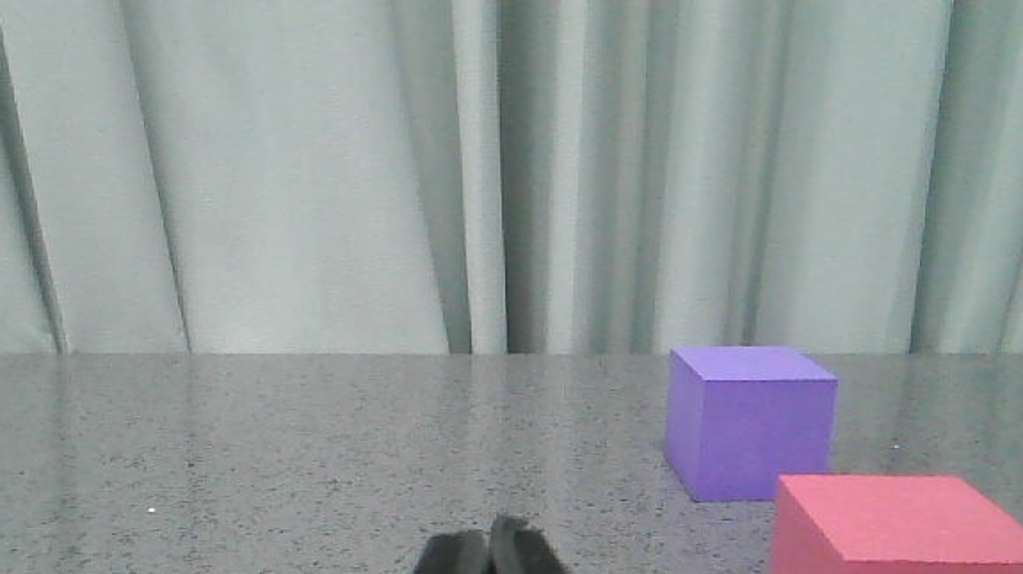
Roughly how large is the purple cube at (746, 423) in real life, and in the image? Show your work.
Actual span ≈ 8.1 cm
Endpoints: (666, 423), (831, 423)
Span in pixels = 831 - 666 = 165 px
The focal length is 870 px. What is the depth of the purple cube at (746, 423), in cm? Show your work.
Distance from the camera = focal length × actual span / span in pixels = 870 × 8.1 / 165 = 42.7 cm
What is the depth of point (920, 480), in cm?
28.5
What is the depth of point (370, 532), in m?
0.38
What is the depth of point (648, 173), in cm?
67.2
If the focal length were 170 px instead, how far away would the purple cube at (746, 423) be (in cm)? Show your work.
Distance from the camera = focal length × actual span / span in pixels = 170 × 8.1 / 165 = 8.3 cm
